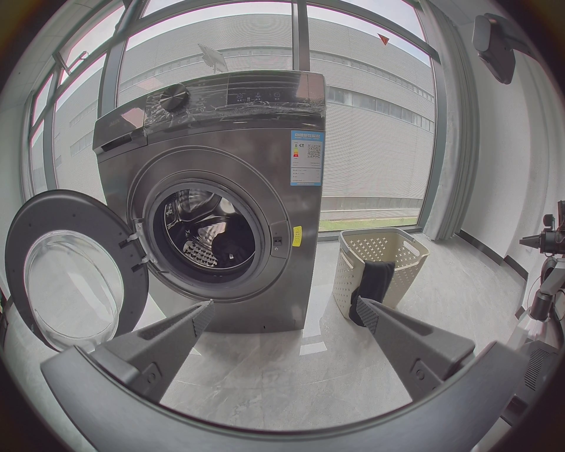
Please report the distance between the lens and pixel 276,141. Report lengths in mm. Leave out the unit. 266
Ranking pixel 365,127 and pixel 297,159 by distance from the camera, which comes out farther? pixel 365,127
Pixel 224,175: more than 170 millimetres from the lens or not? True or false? True
